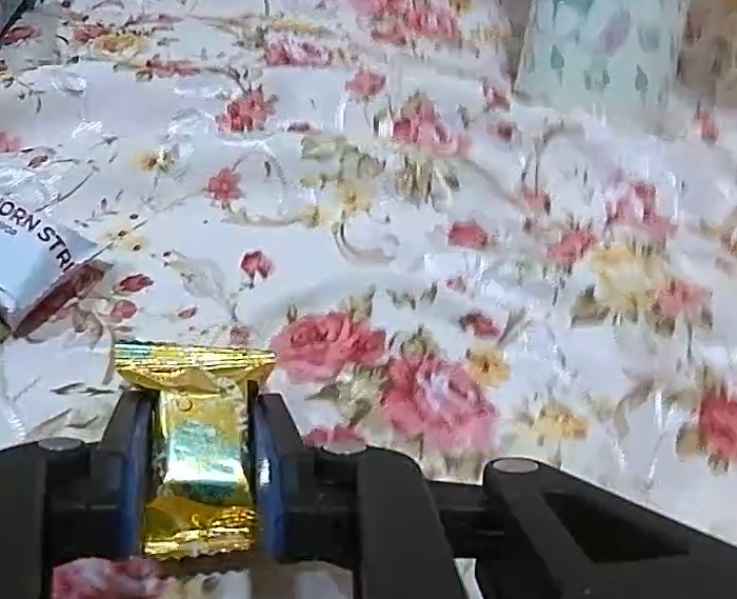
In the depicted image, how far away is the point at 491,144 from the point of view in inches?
10.39

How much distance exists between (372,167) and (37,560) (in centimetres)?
19.8

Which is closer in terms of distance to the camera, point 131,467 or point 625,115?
point 131,467

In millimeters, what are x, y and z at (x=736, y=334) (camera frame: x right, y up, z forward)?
(109, -12, 215)

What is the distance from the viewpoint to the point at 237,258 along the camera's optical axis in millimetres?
217

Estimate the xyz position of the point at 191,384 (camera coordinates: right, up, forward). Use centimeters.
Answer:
(-3.1, -1.5, 13.5)

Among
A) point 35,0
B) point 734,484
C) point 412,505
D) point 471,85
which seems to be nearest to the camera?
point 412,505

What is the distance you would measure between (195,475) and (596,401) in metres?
0.11

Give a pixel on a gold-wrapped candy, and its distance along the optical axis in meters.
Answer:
(197, 445), 0.125 meters

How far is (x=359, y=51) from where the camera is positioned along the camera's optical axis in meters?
0.32

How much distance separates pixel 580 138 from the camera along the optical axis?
269 millimetres

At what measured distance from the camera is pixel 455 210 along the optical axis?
241 mm

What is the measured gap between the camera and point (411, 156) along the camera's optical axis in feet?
0.84

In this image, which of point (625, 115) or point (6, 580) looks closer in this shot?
point (6, 580)

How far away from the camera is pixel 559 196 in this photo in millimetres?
250

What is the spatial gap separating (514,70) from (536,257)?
14.8cm

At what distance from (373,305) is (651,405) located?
79 millimetres

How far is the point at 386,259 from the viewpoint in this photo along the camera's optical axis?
0.22 metres
